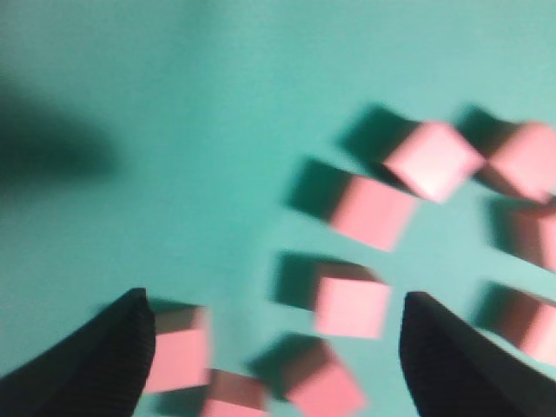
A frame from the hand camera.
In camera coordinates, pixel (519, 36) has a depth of 248 mm.
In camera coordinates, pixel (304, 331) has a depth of 254 mm.
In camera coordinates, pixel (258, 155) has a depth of 236 mm.
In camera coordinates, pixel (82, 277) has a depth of 231 mm.
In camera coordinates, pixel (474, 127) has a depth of 247 mm.
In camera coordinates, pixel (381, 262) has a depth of 255 mm.
